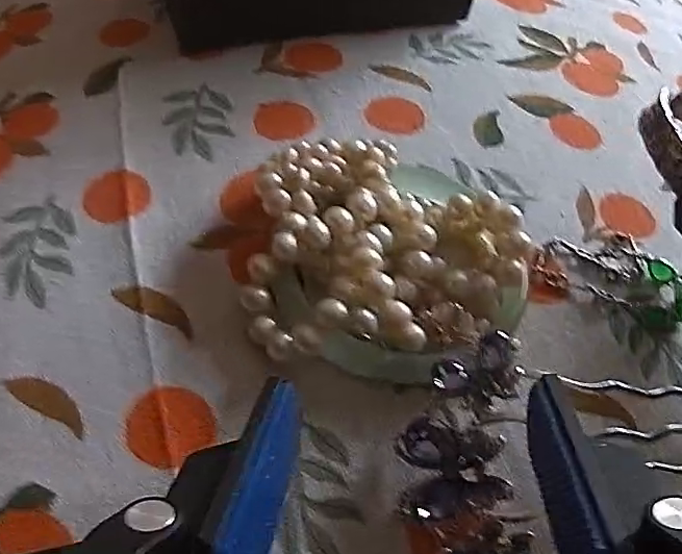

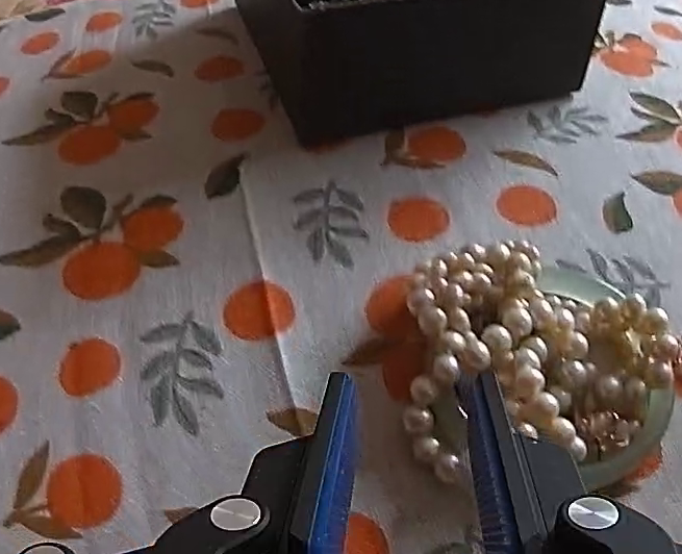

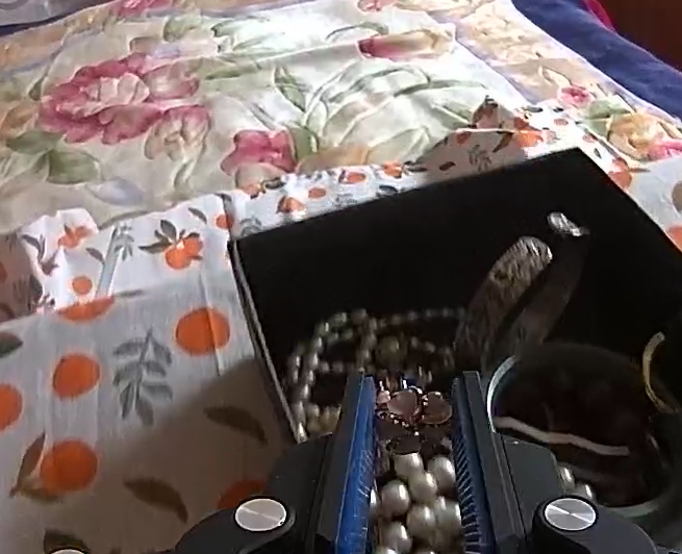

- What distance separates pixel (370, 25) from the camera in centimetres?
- Roughly 102.5 cm.
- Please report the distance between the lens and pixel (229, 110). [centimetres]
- It's roughly 85.7 cm from the lens.
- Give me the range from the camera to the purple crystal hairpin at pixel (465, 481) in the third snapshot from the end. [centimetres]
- About 13.0 cm from the camera.
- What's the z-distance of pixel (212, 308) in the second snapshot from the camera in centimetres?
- I'd say 18.6 cm.
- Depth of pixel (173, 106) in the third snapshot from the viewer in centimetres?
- It's about 87.9 cm away.
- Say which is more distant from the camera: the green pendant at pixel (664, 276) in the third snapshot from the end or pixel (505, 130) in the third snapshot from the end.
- That would be pixel (505, 130) in the third snapshot from the end.
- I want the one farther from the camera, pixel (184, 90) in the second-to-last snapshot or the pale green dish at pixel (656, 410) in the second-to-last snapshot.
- My answer is pixel (184, 90) in the second-to-last snapshot.
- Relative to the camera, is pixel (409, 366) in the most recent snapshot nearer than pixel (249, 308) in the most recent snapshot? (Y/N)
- N
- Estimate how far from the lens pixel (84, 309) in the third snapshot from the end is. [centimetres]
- 15.6 cm, roughly.
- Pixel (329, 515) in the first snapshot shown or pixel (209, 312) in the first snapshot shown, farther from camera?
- It would be pixel (209, 312) in the first snapshot shown.
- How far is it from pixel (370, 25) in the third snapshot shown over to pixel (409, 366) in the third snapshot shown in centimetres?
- About 92.8 cm, straight-line.
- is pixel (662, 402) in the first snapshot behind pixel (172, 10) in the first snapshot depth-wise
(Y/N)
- N
